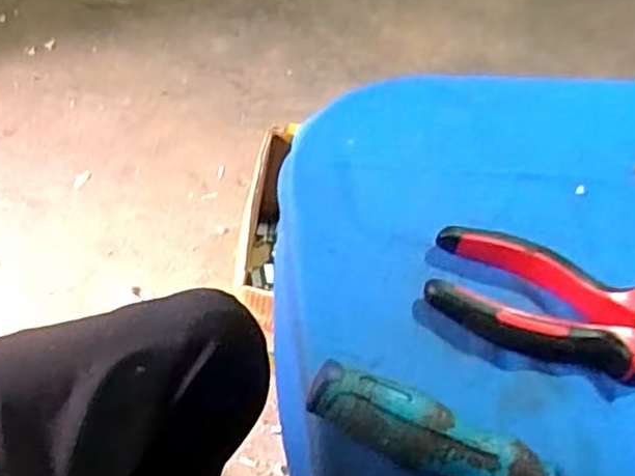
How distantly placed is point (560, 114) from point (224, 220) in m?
0.78

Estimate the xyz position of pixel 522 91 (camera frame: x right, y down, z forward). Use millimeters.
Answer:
(124, -89, 481)

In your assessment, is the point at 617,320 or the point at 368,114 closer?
the point at 617,320

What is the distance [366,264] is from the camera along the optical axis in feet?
1.27

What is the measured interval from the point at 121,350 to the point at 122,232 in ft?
2.31

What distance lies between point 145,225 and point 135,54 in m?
0.44

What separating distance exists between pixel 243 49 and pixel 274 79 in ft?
0.36

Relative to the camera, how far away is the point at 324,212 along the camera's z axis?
40.7 cm

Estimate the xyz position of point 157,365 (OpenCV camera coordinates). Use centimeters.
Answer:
(-11.2, 8.9, 48.7)

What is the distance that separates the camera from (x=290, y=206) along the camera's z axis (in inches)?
16.06

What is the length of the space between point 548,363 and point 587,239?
0.294 feet

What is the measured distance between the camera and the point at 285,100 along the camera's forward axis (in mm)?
1411

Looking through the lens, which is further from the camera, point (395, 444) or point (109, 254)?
point (109, 254)

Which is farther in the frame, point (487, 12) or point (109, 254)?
point (487, 12)

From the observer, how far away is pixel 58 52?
138.1 cm

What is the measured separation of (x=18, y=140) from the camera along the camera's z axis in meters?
1.26

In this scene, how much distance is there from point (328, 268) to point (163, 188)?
0.90 meters

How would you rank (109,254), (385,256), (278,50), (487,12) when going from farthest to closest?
(487,12) → (278,50) → (109,254) → (385,256)

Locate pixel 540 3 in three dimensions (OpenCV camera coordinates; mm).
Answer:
(476, -507, 1730)

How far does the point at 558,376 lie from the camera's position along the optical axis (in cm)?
35.5

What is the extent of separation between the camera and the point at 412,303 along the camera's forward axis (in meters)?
0.37

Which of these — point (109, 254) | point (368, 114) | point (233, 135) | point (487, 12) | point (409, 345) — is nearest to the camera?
point (409, 345)

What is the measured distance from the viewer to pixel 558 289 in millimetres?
372
